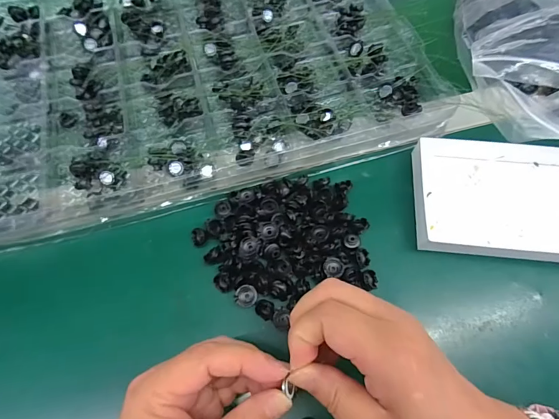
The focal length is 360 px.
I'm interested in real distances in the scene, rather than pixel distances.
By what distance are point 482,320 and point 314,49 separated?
0.994 feet

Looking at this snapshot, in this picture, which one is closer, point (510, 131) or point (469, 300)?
point (469, 300)

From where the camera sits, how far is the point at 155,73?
0.37 metres

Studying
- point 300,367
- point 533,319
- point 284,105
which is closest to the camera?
point 300,367

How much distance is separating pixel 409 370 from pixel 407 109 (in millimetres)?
246

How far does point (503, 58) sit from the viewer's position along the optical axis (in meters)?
0.26

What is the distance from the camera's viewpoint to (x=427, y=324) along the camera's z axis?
0.28 m

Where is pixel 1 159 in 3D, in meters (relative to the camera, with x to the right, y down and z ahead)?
(-0.249, -0.046, 0.326)

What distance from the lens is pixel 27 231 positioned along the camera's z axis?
0.30 m

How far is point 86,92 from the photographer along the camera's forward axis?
0.35 metres

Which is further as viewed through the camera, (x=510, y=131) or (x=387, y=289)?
(x=510, y=131)

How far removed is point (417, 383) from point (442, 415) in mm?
17

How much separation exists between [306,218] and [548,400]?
224 mm

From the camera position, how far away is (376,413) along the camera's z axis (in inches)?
6.69

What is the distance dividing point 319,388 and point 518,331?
193mm

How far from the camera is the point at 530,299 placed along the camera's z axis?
286 mm

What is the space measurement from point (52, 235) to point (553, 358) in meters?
0.42

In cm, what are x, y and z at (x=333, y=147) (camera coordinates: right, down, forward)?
(5.2, -5.9, 33.9)

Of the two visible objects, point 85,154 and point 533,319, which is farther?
point 85,154

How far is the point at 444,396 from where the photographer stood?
0.16m

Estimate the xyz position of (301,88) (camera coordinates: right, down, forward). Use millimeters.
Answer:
(22, -118, 349)

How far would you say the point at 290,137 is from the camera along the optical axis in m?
0.33

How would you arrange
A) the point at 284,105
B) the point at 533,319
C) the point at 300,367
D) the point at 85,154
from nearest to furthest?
the point at 300,367
the point at 533,319
the point at 85,154
the point at 284,105
